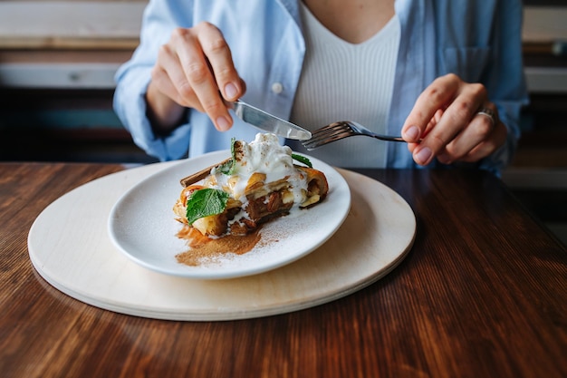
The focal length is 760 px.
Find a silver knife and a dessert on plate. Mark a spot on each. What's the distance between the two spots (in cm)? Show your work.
Silver knife: at (269, 121), depth ≈ 78.1 cm
Dessert on plate: at (249, 189), depth ≈ 68.7 cm
Difference across the image ≈ 7.1 cm
Depth difference = 78.1 − 68.7 = 9.4 cm
Straight-line distance = √(difference across the image² + depth difference²) = √(7.1² + 9.4²) = 11.8 cm
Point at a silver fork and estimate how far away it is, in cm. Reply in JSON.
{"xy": [342, 133], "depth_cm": 77.4}
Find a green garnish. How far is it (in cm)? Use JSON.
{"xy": [206, 203], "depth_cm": 66.7}
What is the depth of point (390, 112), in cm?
93.1
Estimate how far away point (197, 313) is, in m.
0.574
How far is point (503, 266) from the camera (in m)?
0.634
